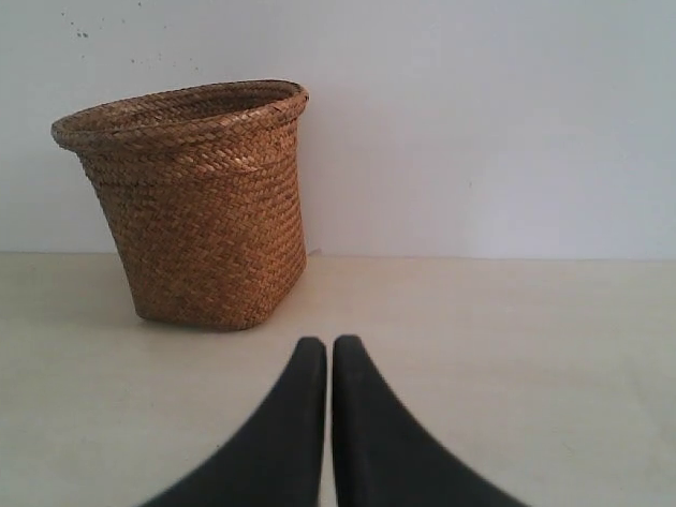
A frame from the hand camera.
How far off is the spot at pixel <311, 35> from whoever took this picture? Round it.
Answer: About 0.62 meters.
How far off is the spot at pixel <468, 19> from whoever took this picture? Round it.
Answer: About 0.58 meters.
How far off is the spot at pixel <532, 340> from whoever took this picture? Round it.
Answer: About 0.51 meters.
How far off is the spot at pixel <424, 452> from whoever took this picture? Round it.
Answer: About 0.07 meters.
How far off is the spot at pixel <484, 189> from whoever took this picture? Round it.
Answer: About 0.66 meters.
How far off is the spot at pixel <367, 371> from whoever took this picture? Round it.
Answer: About 0.10 meters.
